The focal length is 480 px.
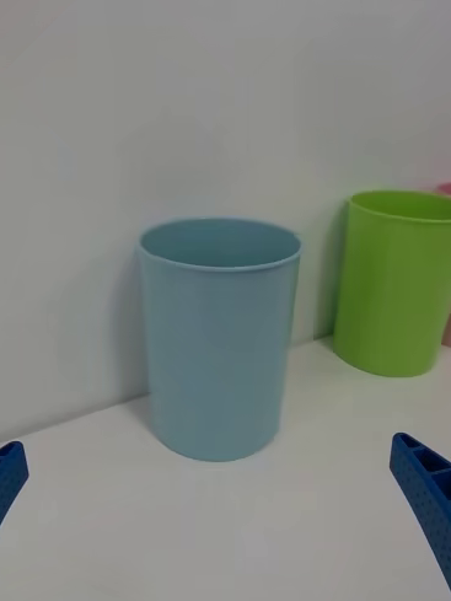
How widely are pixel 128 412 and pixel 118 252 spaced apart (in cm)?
20.0

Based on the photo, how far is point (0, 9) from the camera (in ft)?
1.30

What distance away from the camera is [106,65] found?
0.45m

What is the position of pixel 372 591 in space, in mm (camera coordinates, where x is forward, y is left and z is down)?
(376, -117, 231)

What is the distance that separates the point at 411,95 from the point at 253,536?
1.933ft

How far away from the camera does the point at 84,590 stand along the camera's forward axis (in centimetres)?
37.5

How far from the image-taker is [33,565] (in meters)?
0.40

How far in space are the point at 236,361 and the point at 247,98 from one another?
0.29 meters

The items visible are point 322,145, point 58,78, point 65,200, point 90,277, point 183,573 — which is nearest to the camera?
point 183,573

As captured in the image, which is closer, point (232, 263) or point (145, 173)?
point (145, 173)

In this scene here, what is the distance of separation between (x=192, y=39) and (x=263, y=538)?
0.48m

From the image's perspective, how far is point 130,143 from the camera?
49.0cm

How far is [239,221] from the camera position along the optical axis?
0.55m

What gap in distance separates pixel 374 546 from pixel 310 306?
36.1cm

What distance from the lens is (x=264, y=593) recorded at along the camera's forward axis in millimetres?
375

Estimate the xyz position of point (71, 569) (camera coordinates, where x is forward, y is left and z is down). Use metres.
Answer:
(0.393, 0.129, 0.226)

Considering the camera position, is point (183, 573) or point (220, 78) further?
point (220, 78)

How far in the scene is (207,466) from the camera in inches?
20.01

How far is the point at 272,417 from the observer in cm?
52.6

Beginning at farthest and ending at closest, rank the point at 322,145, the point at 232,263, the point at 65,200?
the point at 322,145, the point at 232,263, the point at 65,200

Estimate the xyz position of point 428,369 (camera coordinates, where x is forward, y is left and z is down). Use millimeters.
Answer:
(681, -285, 97)

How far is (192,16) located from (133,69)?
0.264 ft
